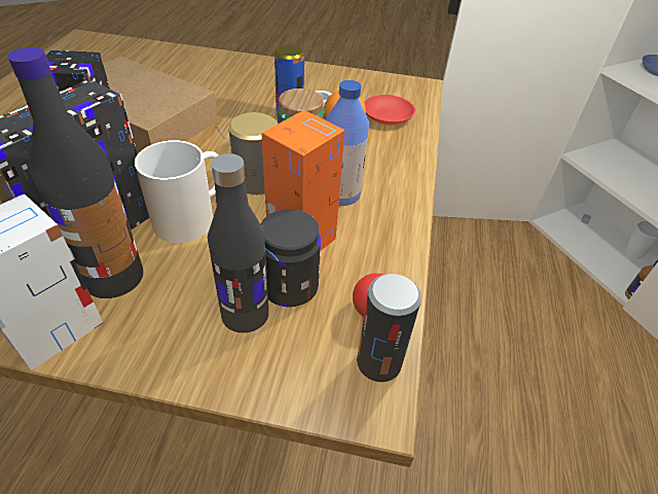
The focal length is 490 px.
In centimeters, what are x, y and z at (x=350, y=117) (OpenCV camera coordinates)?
(2.9, -17.9, 67.8)

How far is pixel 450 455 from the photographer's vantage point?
115.0 centimetres

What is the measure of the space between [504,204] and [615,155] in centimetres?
36.1

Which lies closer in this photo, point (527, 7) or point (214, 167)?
point (214, 167)

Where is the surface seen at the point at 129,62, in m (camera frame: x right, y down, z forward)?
(-0.391, -0.361, 0.957)

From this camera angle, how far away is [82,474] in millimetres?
1079

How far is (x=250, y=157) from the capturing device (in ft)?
2.395

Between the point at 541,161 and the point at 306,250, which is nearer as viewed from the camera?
the point at 306,250

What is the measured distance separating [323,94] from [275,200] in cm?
44.3

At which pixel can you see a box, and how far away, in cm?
(304, 170), 56.8 cm

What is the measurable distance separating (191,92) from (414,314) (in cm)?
62.9

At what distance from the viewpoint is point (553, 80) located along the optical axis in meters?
1.376

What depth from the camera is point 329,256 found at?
2.290 feet

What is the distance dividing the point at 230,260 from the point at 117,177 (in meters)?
0.254

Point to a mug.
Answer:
[179,196]

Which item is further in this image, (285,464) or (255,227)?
(285,464)

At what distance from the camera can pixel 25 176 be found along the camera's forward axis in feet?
1.788

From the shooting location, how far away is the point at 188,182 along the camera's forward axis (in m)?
0.640

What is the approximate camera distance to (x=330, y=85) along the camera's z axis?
1.056 metres

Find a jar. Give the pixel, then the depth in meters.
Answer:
(291, 256), 0.565 meters

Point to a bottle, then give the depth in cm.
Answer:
(354, 139), 69.3 cm
